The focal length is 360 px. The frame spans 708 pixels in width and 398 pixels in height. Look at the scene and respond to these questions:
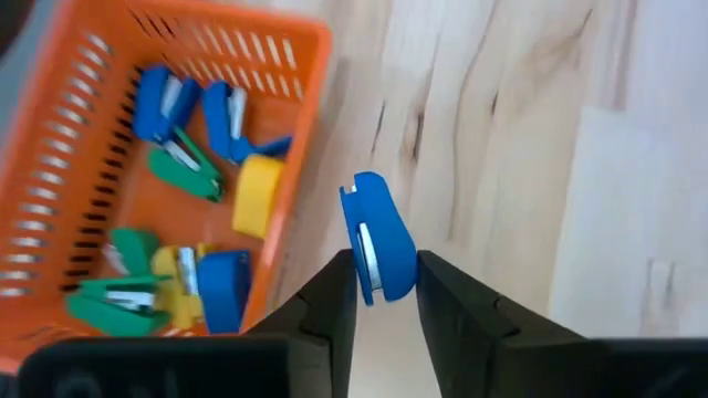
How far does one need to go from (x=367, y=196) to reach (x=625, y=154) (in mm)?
152

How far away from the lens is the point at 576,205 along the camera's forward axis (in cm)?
17.9

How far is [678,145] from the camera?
18.0 cm

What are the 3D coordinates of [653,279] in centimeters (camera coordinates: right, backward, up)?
(14.5, -17.2, -3.7)

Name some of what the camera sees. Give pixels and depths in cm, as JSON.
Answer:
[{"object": "wooden table", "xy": [531, 166], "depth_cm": 18.3}, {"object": "small blue stapler", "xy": [376, 237], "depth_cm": 10.7}, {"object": "orange basket", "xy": [66, 166], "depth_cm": 15.7}]

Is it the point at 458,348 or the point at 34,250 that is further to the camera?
the point at 34,250

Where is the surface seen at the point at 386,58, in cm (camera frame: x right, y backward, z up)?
(1.6, -19.4, 7.9)

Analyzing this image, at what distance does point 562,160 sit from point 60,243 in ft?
0.80

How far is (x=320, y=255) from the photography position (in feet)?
0.60

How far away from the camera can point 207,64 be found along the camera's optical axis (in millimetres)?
176

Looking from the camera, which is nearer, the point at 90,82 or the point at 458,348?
the point at 458,348

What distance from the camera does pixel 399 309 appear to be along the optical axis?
0.18 meters

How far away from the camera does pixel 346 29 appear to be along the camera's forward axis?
7.79 inches

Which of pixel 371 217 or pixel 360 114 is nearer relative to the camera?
pixel 371 217

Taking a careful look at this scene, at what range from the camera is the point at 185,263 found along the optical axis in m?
0.17

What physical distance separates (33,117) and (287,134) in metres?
0.10

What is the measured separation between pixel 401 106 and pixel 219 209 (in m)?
0.11

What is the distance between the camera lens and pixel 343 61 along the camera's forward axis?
0.20 metres
